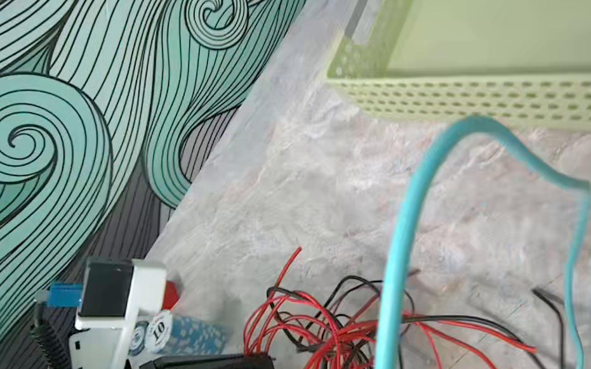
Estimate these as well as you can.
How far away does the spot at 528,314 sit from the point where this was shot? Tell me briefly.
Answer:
The camera sees the spot at 528,314 at a depth of 0.306 meters.
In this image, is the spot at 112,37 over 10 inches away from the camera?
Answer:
Yes.
